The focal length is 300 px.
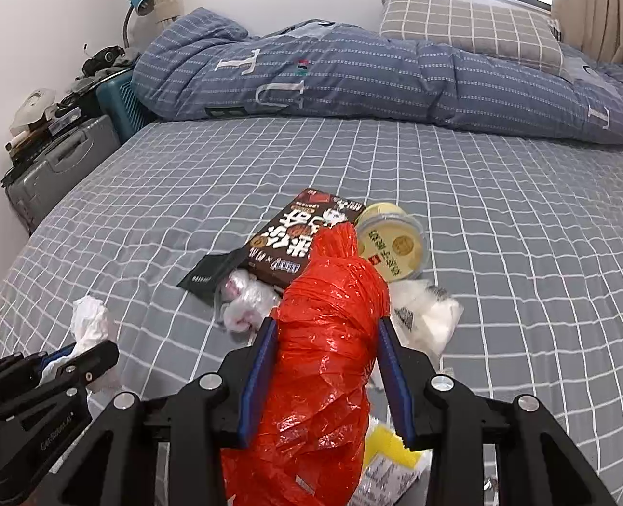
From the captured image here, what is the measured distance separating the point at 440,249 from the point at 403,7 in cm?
91.7

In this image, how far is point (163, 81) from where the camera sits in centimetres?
80.5

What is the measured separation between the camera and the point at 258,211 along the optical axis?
45.9cm

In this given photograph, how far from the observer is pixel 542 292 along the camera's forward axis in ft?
0.950

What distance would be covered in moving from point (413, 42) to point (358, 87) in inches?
8.98

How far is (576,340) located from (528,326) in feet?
0.250

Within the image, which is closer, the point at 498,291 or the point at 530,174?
the point at 498,291

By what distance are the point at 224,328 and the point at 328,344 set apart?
242mm

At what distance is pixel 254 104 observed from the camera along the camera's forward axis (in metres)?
0.792

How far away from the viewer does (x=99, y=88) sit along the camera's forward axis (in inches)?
30.39

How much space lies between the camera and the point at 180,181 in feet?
1.919

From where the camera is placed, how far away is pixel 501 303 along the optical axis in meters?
0.288

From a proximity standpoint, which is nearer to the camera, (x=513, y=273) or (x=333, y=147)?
(x=513, y=273)

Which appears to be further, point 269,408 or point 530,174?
point 530,174

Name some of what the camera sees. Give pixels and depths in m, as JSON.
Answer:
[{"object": "yellow packet", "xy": [392, 446], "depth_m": 0.190}]

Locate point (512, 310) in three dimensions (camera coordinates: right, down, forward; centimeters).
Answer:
(22.9, 6.6, 27.9)

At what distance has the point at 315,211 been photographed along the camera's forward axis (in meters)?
0.367

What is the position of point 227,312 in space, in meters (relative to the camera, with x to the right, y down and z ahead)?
(-0.083, 0.059, 0.283)
